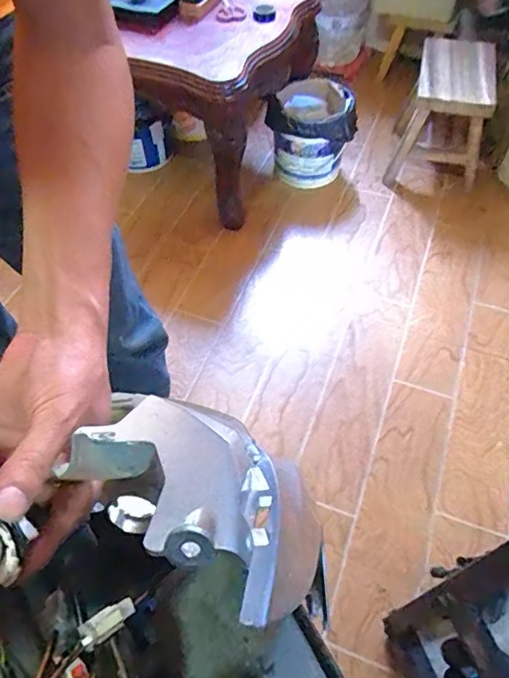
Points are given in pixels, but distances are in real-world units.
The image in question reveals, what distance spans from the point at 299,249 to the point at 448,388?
22.88 inches

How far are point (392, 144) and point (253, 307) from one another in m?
0.724

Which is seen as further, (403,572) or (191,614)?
(403,572)

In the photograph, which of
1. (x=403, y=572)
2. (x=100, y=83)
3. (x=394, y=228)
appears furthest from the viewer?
(x=394, y=228)

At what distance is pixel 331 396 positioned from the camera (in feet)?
3.939

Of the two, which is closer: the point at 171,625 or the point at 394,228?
the point at 171,625

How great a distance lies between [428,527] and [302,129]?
1.051 meters

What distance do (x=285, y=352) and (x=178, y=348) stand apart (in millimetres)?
280

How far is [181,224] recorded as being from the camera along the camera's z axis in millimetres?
1592

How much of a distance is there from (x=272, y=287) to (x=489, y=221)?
2.311 ft

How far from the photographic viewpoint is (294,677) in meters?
0.284

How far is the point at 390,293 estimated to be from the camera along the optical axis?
138.7 cm

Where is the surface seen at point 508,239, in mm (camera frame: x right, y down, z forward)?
(754, -295, 1494)

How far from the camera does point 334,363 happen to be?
4.120 feet

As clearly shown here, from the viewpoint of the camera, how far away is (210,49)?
4.017ft

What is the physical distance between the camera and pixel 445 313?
1319 millimetres

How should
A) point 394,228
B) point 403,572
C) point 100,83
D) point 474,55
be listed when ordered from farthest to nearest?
point 394,228, point 474,55, point 403,572, point 100,83

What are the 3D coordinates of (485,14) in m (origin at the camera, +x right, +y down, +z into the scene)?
(0.607, -0.853, 1.325)

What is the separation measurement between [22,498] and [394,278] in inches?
50.41

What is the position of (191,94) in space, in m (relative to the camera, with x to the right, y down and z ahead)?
(-0.149, -0.581, 1.197)

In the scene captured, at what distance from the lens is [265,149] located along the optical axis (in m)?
1.617

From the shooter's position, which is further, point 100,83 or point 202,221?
point 202,221

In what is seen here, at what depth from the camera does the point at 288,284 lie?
1440 millimetres
